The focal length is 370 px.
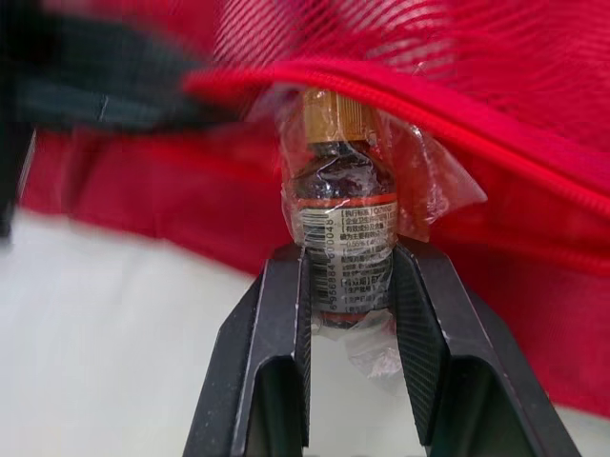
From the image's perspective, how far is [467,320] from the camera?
0.063 metres

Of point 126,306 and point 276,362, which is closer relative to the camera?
point 276,362

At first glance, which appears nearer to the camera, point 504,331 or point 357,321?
point 504,331

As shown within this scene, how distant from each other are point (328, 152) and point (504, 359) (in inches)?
2.11

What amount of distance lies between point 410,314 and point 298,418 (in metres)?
0.029

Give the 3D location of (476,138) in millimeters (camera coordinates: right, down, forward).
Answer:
(39, -21, 85)

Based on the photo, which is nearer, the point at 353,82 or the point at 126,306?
the point at 353,82

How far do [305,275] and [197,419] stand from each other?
0.106 ft

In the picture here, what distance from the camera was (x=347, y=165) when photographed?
0.270 ft

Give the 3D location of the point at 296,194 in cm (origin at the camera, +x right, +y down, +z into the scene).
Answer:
(-0.2, -0.8, 8.6)

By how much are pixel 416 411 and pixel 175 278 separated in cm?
10.1

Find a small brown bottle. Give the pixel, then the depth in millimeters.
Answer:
(344, 220), 80 millimeters

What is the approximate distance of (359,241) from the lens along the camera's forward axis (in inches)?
3.18

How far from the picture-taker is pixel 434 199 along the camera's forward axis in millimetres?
95

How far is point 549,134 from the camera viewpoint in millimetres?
91

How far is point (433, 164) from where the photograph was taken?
0.093 m

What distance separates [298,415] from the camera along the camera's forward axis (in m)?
0.064

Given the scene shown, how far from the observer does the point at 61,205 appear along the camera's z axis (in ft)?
0.520
